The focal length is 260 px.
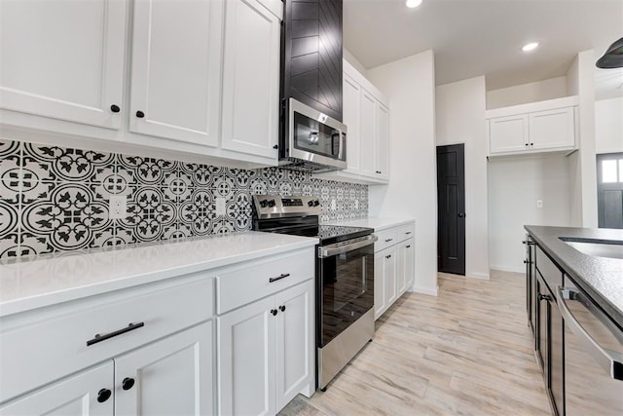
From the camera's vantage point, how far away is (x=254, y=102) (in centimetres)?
154

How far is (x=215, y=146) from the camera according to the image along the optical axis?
136 centimetres

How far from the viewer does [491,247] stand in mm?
4414

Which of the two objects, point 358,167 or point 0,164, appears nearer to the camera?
point 0,164

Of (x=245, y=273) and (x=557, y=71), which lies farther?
(x=557, y=71)

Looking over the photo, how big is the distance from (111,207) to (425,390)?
200 centimetres

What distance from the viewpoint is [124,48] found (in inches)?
40.3

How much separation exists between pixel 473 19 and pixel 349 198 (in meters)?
2.25

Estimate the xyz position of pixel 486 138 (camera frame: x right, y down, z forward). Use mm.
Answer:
(2580, -1020, 3854)

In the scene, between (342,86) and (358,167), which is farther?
(358,167)

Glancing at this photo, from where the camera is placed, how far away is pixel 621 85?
3818mm

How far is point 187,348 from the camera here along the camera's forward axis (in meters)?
0.92

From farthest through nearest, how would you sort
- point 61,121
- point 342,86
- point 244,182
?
point 342,86
point 244,182
point 61,121

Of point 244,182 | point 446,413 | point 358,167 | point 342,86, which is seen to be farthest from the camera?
point 358,167

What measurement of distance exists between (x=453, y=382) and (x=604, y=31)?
3.99 m

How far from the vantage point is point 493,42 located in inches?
121

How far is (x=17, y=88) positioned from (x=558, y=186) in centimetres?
557

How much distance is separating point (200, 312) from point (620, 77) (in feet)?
19.0

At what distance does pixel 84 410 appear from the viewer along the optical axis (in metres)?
0.69

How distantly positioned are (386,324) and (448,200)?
2541 millimetres

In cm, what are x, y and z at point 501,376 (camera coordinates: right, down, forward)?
(124, 110, 170)

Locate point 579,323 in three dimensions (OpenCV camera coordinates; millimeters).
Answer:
(855, 369, 833)

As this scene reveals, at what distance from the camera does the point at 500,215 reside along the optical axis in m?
4.33
